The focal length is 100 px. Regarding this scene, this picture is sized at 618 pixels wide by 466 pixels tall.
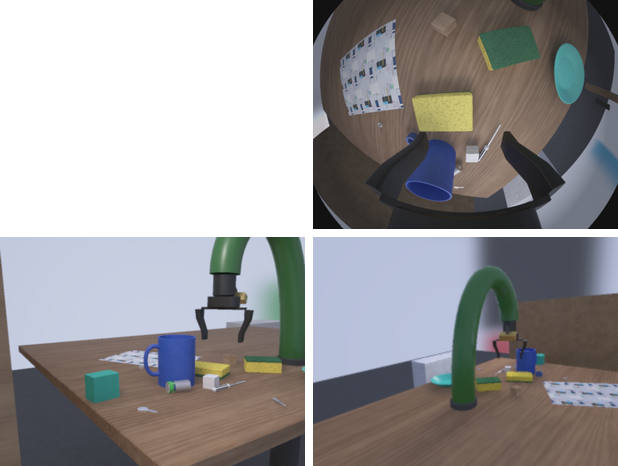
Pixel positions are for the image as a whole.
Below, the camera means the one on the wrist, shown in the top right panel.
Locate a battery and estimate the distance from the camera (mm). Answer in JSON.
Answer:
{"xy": [457, 168], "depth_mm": 245}

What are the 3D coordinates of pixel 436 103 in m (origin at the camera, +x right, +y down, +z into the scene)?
(-0.050, -0.019, 0.171)

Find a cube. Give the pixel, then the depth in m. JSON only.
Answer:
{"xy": [472, 154], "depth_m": 0.214}

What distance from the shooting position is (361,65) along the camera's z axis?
153 millimetres

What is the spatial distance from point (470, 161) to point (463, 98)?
0.15m

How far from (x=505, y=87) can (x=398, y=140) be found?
0.969 feet

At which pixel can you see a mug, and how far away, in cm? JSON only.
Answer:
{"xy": [434, 173], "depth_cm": 15.0}

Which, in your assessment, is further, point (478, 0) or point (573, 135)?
point (573, 135)

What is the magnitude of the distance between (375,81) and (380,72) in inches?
1.02

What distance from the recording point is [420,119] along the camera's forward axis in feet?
0.60

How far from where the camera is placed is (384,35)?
0.432 feet

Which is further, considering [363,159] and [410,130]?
[363,159]

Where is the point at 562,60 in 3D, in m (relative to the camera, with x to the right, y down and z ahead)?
(0.231, -0.128, 0.146)

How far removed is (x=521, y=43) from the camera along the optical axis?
0.12 m

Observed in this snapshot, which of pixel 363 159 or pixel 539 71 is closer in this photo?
pixel 539 71

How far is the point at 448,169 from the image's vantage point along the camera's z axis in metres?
0.17

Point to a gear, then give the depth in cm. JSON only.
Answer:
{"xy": [411, 136], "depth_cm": 21.3}

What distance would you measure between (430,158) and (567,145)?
111.57 inches

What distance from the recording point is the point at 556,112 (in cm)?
20.4

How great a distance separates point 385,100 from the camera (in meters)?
0.19

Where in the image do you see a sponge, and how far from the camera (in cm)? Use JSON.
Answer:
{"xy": [444, 111], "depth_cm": 17.7}

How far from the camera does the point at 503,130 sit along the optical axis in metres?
0.22

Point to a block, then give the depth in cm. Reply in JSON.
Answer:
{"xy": [444, 24], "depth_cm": 11.6}
